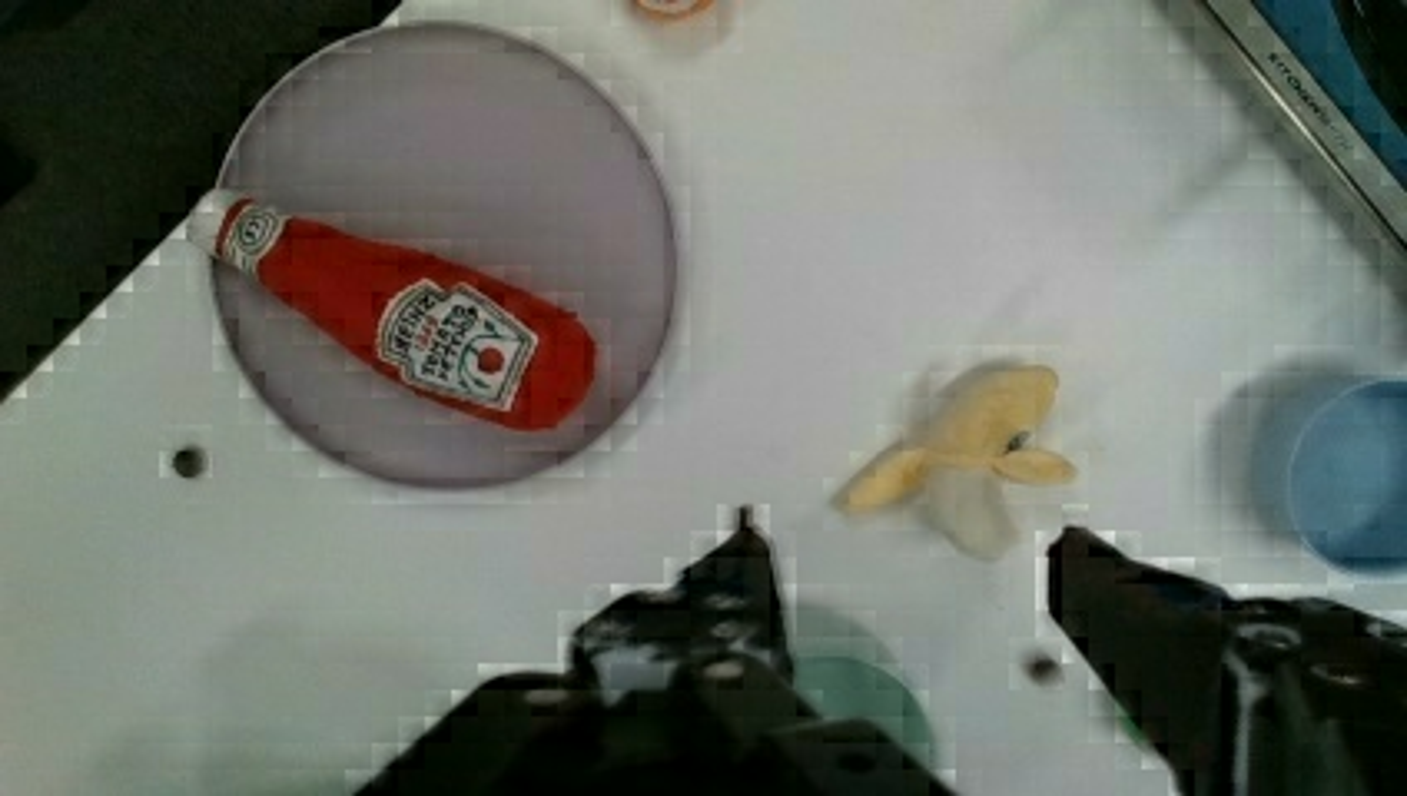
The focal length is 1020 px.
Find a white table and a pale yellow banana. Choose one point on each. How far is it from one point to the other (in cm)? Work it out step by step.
White table: pixel (831, 250), depth ≈ 57.5 cm
Pale yellow banana: pixel (970, 439), depth ≈ 57.0 cm
Difference across the image ≈ 13.1 cm
Depth difference = 57.5 - 57.0 = 0.5 cm
Distance = √(difference across the image² + depth difference²) = √(13.1² + 0.5²) = 13.1 cm
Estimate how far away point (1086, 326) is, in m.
0.576
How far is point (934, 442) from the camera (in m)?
0.572
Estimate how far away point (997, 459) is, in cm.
57.0
